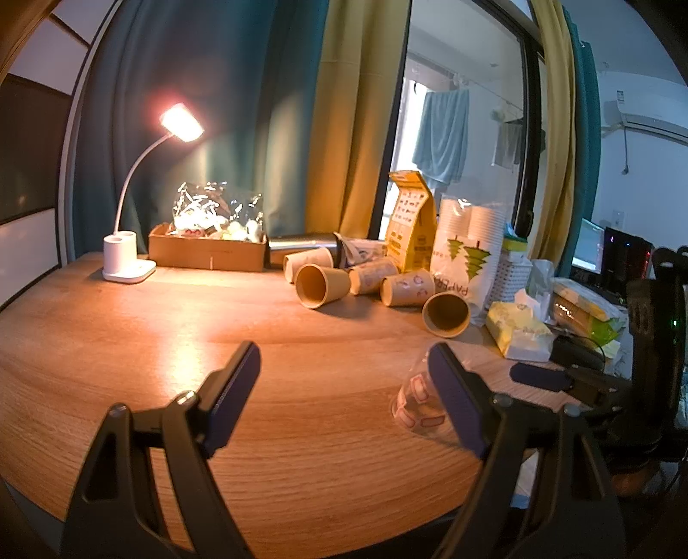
Given that the cup won't move, must the desk lamp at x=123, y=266 go left or right to reach it? Answer in JSON.
Answer: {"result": "right"}
Does the cup have a width smaller than 0.03m? Answer in JSON.
Answer: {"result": false}
